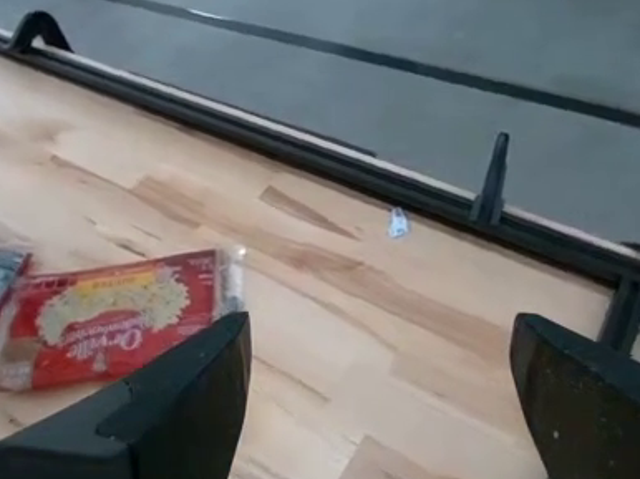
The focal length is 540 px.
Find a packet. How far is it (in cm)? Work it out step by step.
Pixel: (93, 322)
Endpoints: (3, 337), (239, 302)
Size in pixels = sqrt((239 - 3)**2 + (337 - 302)**2) = 239 px
Real size ~ 18.1 cm
Depth = focal length * real size / size in pixels = 540 * 18.1 / 239 = 40.9 cm
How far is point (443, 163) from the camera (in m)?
1.800
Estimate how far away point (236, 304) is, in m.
0.432
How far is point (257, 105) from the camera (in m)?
2.075
